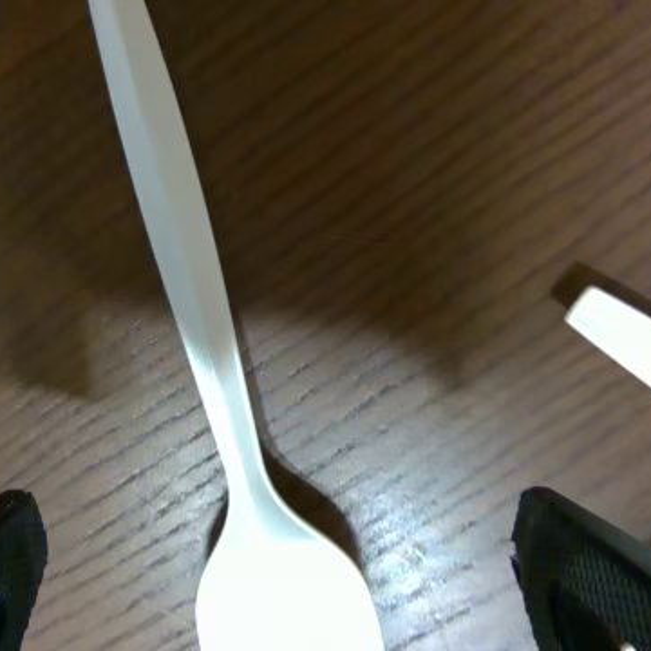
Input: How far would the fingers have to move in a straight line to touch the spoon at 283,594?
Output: 1.4 inches
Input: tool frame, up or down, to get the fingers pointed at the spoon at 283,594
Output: down
